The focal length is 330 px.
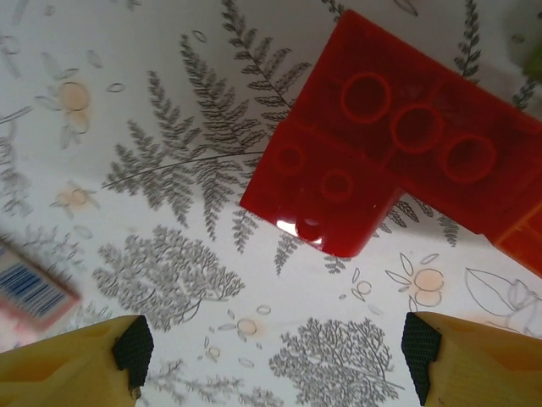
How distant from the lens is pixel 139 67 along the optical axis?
119 millimetres

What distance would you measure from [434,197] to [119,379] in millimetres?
93

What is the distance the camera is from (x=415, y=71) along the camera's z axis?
0.272 ft

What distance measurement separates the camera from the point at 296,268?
13.6 centimetres

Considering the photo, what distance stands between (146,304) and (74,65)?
0.109 m

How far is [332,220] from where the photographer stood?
0.342 ft

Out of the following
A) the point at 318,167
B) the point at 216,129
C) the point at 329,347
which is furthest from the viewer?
the point at 329,347

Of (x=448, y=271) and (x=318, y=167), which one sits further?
(x=448, y=271)

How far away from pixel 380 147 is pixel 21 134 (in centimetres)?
14.7

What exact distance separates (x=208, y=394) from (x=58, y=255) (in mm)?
106

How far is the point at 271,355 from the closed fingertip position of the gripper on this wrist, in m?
0.073

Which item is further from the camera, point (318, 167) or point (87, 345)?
point (318, 167)

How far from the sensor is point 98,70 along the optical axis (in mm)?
123

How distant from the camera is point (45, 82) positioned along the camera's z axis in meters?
0.129

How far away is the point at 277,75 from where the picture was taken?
111mm

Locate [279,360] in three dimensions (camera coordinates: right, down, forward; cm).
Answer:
(0.3, 7.5, 15.7)

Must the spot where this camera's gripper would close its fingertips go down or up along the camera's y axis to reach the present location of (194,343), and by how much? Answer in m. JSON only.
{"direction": "down", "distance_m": 0.034}

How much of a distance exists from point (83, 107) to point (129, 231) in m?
0.055

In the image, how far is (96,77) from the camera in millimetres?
124

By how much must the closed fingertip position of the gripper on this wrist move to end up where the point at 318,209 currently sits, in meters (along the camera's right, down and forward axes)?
(0.013, -0.034, 0.010)

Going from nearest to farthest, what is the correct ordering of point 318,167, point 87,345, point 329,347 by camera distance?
point 87,345 < point 318,167 < point 329,347

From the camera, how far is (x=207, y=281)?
5.83 inches

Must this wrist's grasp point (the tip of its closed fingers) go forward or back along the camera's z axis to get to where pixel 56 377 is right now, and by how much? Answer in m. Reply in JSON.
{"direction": "back", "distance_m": 0.034}

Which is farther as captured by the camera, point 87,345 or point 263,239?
point 263,239

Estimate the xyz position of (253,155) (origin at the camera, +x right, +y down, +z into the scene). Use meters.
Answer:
(-0.007, -0.018, 0.123)

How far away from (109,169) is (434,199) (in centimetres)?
12.3

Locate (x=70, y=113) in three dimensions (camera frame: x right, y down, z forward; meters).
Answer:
(-0.082, -0.036, 0.132)
